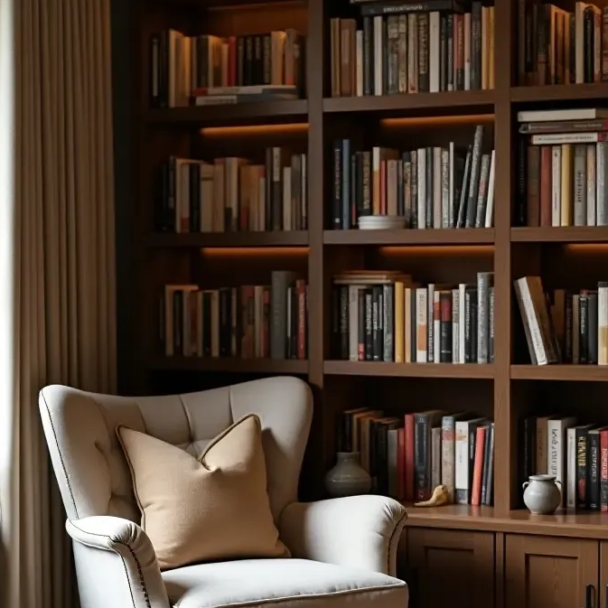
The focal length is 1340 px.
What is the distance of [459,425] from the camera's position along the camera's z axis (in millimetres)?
4165

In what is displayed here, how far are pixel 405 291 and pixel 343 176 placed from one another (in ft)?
1.35

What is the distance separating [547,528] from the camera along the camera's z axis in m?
3.81

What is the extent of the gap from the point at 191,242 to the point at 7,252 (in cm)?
81

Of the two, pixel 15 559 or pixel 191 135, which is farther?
pixel 191 135

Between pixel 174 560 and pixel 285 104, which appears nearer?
pixel 174 560

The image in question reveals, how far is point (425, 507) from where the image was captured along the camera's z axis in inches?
162

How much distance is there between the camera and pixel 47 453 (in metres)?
3.91

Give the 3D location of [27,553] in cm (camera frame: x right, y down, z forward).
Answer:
(-78, 71, 377)

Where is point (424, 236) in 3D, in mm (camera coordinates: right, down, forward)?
(369, -208, 4123)

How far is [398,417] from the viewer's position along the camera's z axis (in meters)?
4.49

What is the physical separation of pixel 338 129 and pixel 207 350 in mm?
843

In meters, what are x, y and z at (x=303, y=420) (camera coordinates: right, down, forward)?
(0.00, 0.36, 4.07)

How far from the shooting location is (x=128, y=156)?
455 centimetres

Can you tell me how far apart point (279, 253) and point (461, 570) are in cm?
129

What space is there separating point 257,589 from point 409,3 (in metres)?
1.88

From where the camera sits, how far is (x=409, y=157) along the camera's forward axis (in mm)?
4223

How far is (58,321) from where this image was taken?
394 cm

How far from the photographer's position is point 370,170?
14.0 ft

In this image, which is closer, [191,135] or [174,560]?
[174,560]

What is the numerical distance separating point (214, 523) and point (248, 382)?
63 cm
